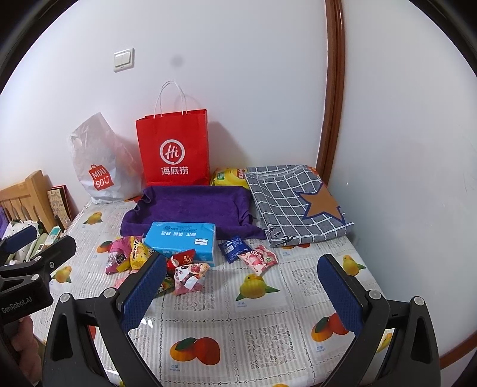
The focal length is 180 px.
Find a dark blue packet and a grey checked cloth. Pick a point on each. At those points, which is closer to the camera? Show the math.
Dark blue packet: at (235, 246), depth ≈ 40.3 cm
Grey checked cloth: at (274, 186), depth ≈ 61.3 cm
Depths: 40.3 < 61.3
Closer to the camera: dark blue packet
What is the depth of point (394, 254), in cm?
38.0
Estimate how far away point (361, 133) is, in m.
0.496
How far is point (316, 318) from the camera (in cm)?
27.4
